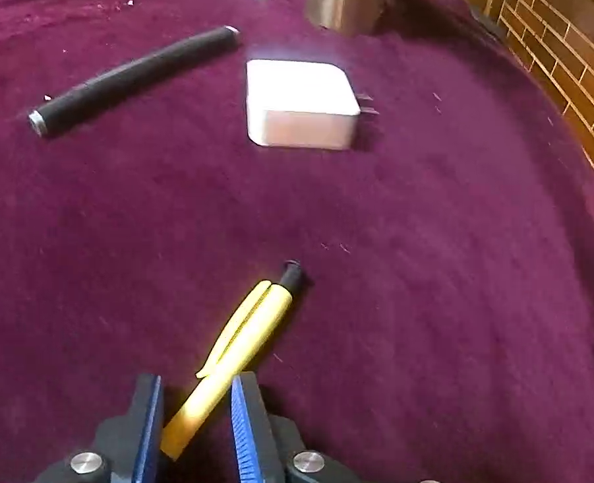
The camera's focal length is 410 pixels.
Now find how far point [424, 165] is from point [76, 287]. [m] Use a full sentence.
Point [76, 287] and point [424, 165] sit about 0.174 m from each other.
Now find how far point [151, 407] is from point [13, 114]. [m] Use a full sentence.
Point [13, 114] and point [151, 407] sit about 0.206 m from each other.
Now find how far point [467, 96] is from point [478, 304]. [m] Use a full sentence.
Point [478, 304] and point [467, 96] sit about 0.167 m from each other.
